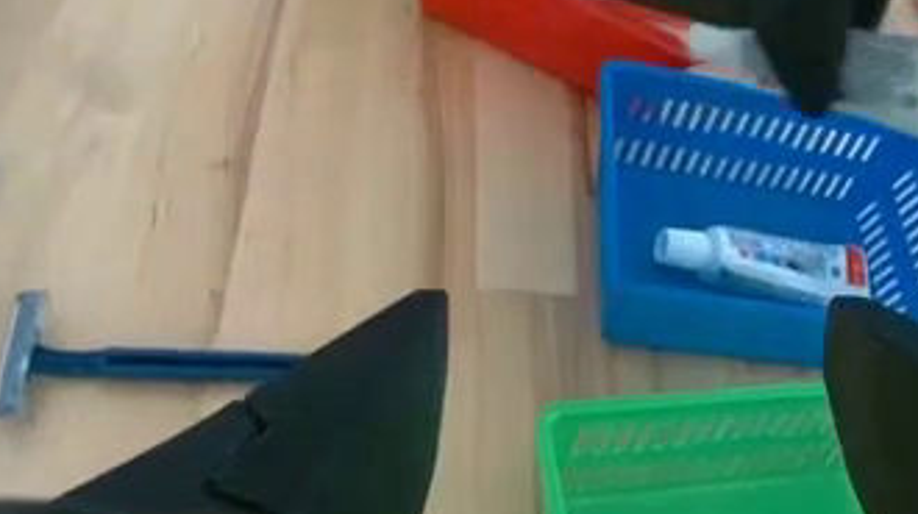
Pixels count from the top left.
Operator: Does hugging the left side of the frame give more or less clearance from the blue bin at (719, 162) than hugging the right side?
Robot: More.
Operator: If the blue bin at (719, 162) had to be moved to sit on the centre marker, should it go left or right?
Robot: Left.
